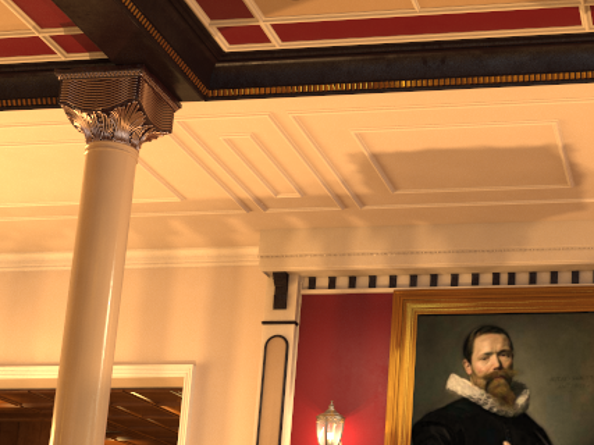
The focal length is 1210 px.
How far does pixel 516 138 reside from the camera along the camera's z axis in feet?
34.6

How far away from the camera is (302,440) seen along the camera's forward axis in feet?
42.4

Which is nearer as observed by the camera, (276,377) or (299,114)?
(299,114)

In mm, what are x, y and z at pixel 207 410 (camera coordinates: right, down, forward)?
(-942, 2101, 13627)

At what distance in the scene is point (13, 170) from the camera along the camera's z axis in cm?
1233

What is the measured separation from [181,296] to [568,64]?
6.81m

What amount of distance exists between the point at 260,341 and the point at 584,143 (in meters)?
4.76

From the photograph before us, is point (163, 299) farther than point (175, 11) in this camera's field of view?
Yes

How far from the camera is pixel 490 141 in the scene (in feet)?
35.0

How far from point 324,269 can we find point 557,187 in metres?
2.85

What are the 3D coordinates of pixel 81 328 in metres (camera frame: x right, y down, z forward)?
(-1.42, 0.74, 8.51)

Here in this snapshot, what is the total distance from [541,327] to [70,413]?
582 cm

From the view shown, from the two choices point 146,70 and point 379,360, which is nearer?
point 146,70

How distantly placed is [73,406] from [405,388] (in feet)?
16.8

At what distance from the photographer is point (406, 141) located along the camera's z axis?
1082 centimetres

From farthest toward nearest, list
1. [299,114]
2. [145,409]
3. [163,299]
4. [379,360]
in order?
[145,409]
[163,299]
[379,360]
[299,114]

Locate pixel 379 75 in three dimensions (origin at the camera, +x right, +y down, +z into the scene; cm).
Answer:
(60, -106, 895)

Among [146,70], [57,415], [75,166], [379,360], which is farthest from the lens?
[379,360]

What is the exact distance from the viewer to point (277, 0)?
27.8 feet

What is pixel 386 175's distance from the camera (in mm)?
11641

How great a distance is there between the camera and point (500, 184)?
11.6m

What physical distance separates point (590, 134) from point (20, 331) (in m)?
7.44

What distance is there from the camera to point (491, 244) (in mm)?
12584
